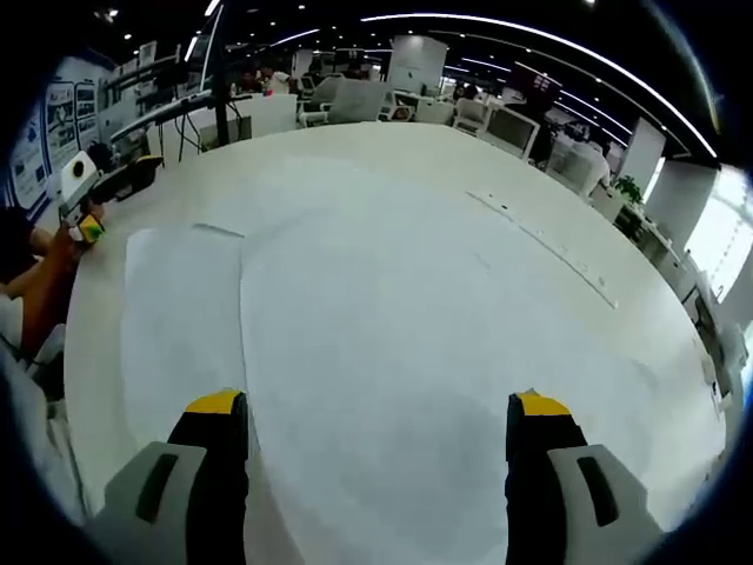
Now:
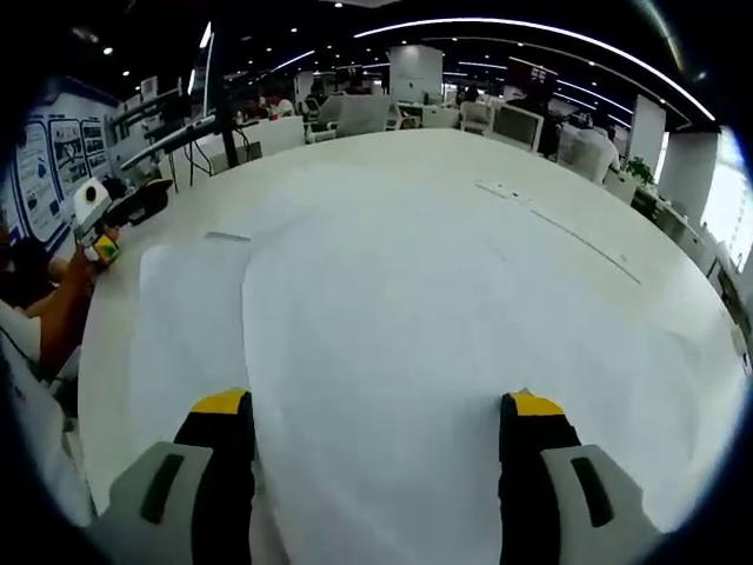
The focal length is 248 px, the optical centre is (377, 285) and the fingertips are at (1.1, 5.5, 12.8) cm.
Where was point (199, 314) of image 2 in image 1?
[188, 309]
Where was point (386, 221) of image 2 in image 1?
[377, 225]
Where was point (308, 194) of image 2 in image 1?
[300, 186]
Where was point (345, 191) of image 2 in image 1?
[337, 186]
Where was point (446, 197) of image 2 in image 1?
[437, 203]
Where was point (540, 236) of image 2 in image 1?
[525, 254]
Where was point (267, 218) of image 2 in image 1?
[257, 208]
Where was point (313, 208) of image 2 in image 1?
[305, 203]
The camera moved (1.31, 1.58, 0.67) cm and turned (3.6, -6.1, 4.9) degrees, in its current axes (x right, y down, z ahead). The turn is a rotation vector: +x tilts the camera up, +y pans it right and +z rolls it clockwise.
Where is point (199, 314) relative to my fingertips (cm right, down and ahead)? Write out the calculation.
In image 1: (188, 309)
Lens distortion: large, but it has little effect on this depth
Without the rotation = (188, 309) rotated by (-3.6, 6.1, -4.9) degrees = (228, 337)
Shift in x = 228 - 199 = 29 px
Pixels from centre = 228 - 377 = -149 px
Depth = (focal length * move right - pixels from centre * move ahead) / shift = (248 * 1.31 - (-149) * 0.67) / 29 = (324.88 - (-99.83)) / 29 = 424.71 / 29 = 14.6 cm
Right of the camera ≈ -12.9 cm
Down from the camera ≈ 2.1 cm
Offset = (right, down, depth) - fingertips = (-12.9, 2.1, 14.6) - (1.1, 5.5, 12.8) = (-14.0, -3.4, 1.8) cm
Would the fingertips close on that exact spot? no
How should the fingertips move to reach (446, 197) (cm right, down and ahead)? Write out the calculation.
In image 1: (437, 203)
Lens distortion: too large to triangulate
Estimated depth ≈ 29.1 cm
Right of the camera ≈ 8.8 cm
Down from the camera ≈ -11.2 cm
Offset = (right, down, depth) - fingertips = (8.8, -11.2, 29.1) - (1.1, 5.5, 12.8) = (7.7, -16.7, 16.3) cm
Would the fingertips close on that exact spot? no
